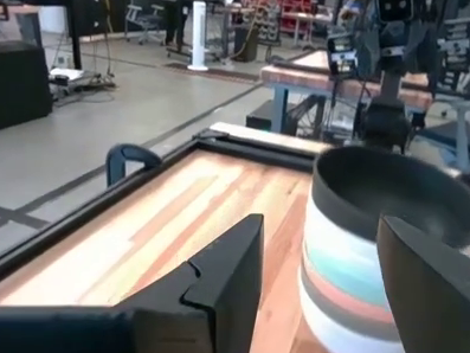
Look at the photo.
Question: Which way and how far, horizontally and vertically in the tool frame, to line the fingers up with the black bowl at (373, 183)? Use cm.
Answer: 7.0 cm right; 9.0 cm down

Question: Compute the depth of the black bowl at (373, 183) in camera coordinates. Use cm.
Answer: ~38.5 cm

